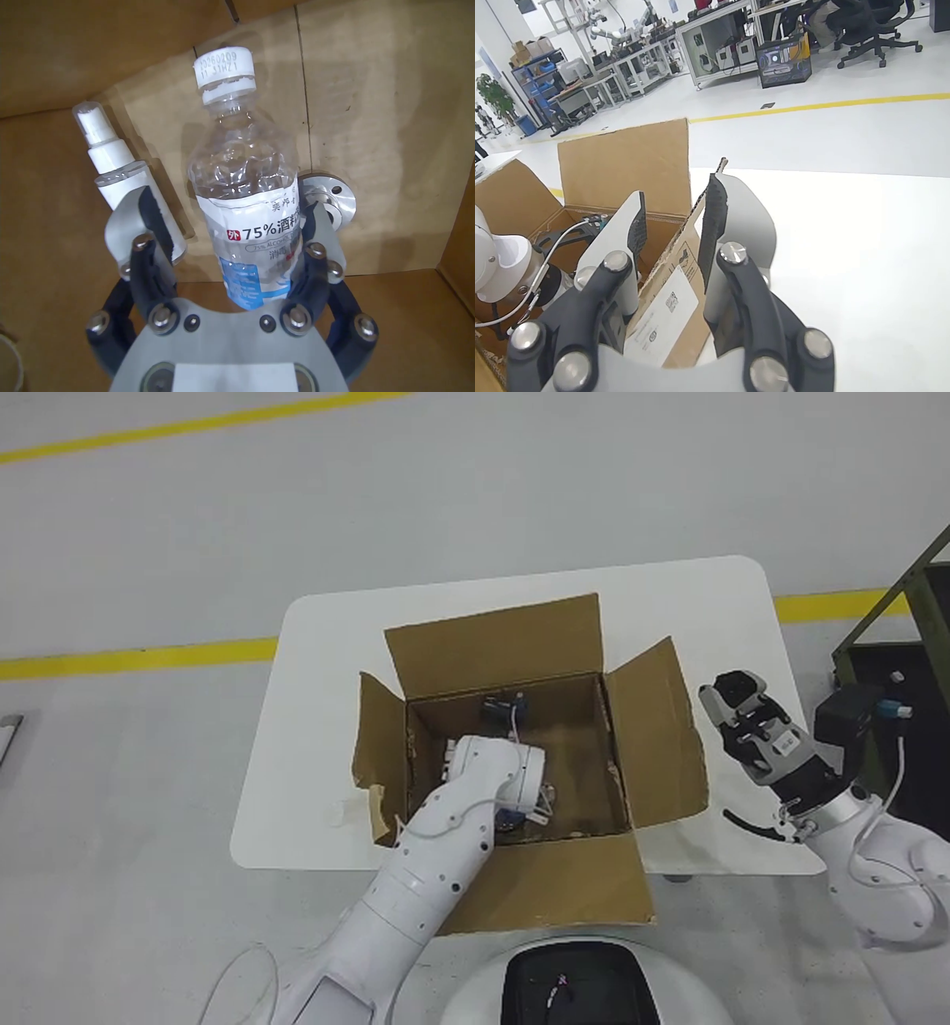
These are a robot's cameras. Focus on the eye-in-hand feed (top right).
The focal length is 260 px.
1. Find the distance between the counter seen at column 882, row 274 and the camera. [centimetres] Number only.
36.1
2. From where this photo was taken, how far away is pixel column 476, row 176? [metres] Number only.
1.538
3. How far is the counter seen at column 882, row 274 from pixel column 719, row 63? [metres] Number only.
3.563
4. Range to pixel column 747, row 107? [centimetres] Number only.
264.6
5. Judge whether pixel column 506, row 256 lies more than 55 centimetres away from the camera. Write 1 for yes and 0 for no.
0
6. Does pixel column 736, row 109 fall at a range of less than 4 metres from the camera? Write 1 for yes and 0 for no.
1
